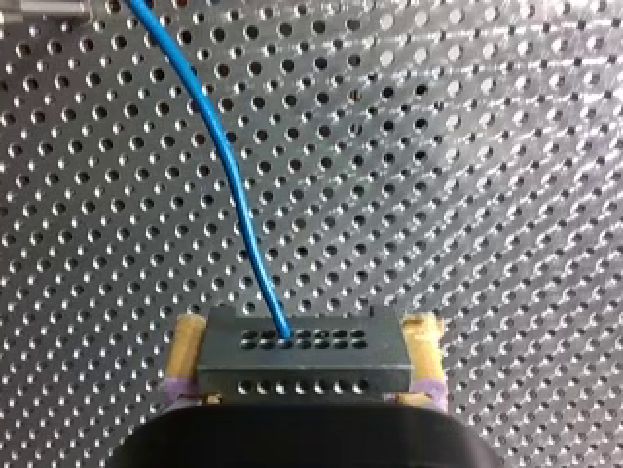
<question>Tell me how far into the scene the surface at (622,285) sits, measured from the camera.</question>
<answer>approx. 401 mm</answer>
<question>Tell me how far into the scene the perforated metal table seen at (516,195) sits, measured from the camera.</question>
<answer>approx. 382 mm</answer>
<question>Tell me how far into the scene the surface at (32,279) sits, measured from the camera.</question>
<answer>approx. 411 mm</answer>
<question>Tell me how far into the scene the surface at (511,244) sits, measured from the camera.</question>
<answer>approx. 393 mm</answer>
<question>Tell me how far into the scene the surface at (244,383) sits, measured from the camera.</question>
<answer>approx. 112 mm</answer>
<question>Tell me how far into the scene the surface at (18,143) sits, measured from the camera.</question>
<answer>approx. 377 mm</answer>
